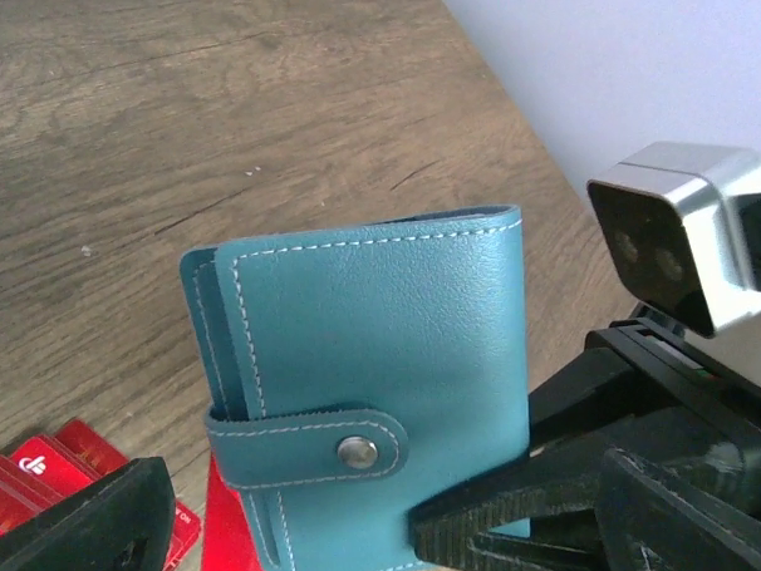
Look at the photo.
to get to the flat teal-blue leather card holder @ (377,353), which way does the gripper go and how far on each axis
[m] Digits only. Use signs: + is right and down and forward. (-0.002, -0.013, 0.028)
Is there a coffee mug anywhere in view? No, there isn't one.
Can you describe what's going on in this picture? A black robotic gripper is holding a teal-blue leather wallet above a brown wooden surface. Several red cards or packets lie at the lower left, and a silver device with a dark front, which looks like a camera, is at the right. A pale, plain surface fills the upper right corner.
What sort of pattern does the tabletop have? Brown wood grain
